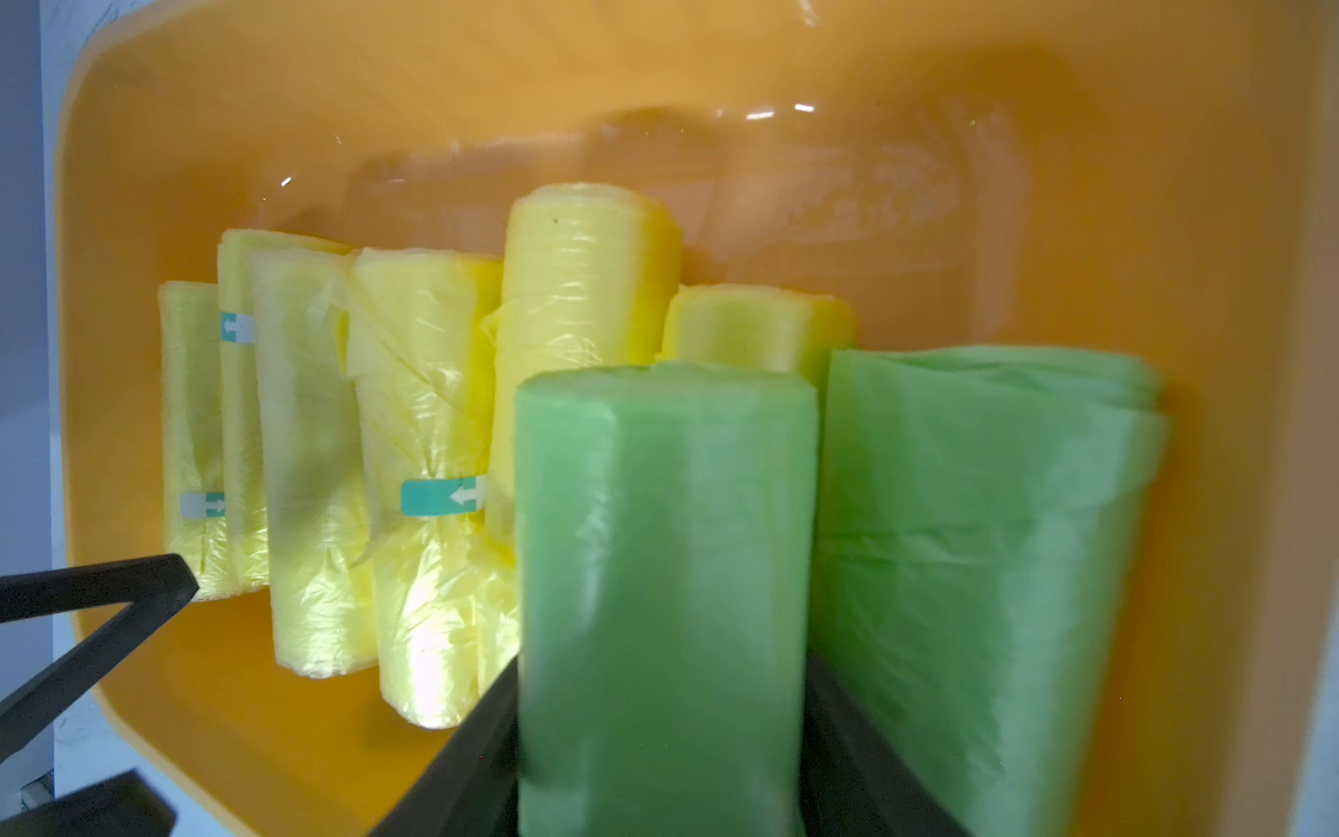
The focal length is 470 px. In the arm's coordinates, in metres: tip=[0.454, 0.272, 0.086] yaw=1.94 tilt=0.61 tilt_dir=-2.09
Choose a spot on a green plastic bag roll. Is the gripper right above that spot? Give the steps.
Green plastic bag roll: at (992, 451)
Where the gripper would land: (664, 677)
Error right in the picture ≈ 0.055 m
Error up in the picture ≈ 0.045 m
Picture right, in the arm's axes = (cos(yaw), sin(yaw)) = (cos(1.94), sin(1.94)) = (-0.361, 0.933)
Picture up, in the arm's axes = (-sin(yaw), cos(yaw)) = (-0.933, -0.361)
Move = error right × picture right + error up × picture up = 0.055 × (-0.361, 0.933) + 0.045 × (-0.933, -0.361) = (-0.062, 0.035) m
Goal = tip + move = (0.454, 0.272) + (-0.062, 0.035) = (0.392, 0.307) m
Distance to move = √((-0.062)² + 0.035²) = 0.071 m
Lined up (within 0.02 m)? 0.071 ≥ 0.02, so no
